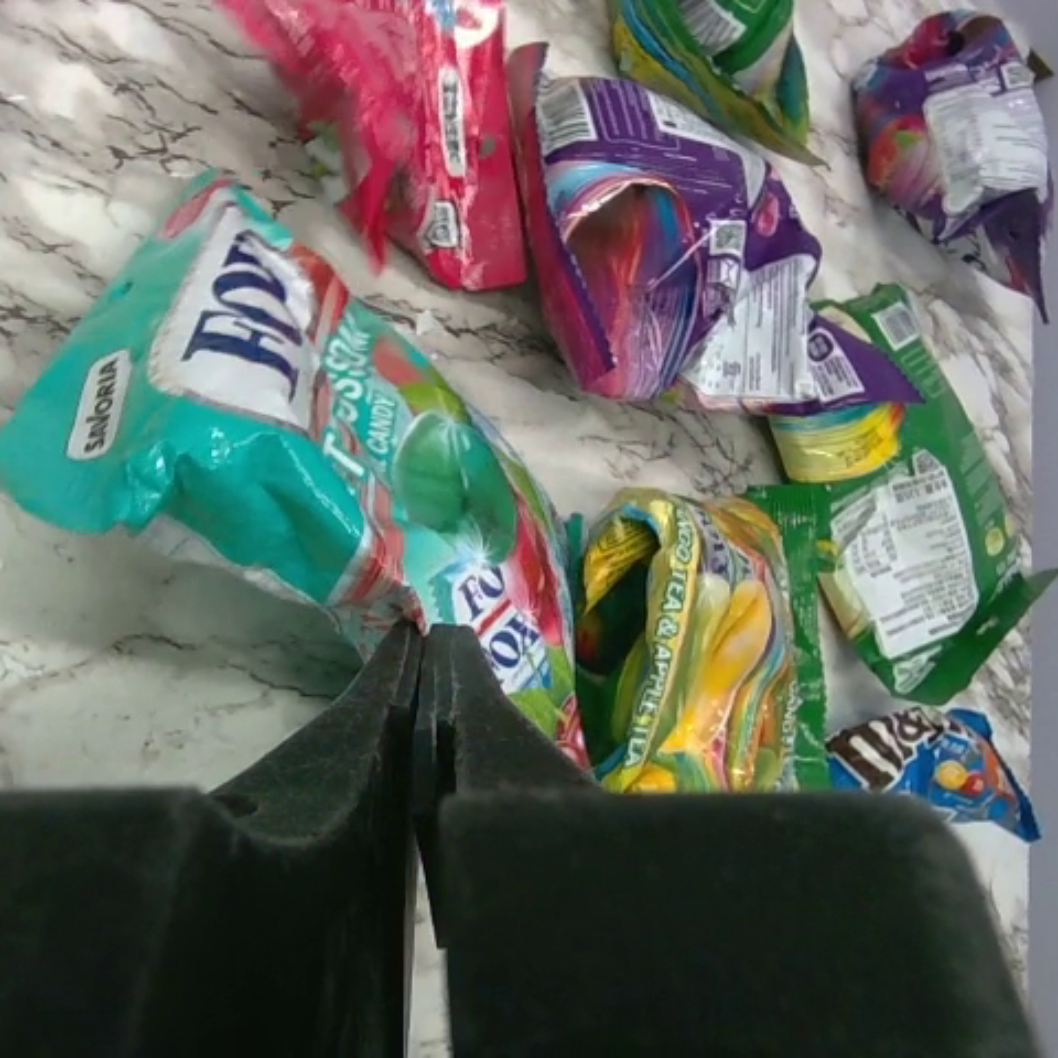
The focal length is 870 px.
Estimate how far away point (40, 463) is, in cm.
12.8
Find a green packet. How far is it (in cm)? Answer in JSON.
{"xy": [702, 695], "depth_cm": 22.1}
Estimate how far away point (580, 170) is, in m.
0.245
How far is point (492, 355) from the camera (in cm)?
27.0
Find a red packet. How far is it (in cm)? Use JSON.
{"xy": [400, 78], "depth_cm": 21.5}
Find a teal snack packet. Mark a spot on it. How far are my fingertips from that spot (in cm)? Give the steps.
Where the fingertips would meet: pixel (429, 640), depth ≈ 14.9 cm
Teal snack packet: pixel (232, 413), depth ≈ 12.6 cm
Forward = object depth − fingertip depth = 12.6 − 14.9 = -2.3 cm
Right of the fingertips ≈ -2.7 cm
Down from the fingertips ≈ -3.6 cm
Total distance = √(forward² + right² + down²) = √((-2.3)² + (-2.7)² + (-3.6)²) = 5.1 cm
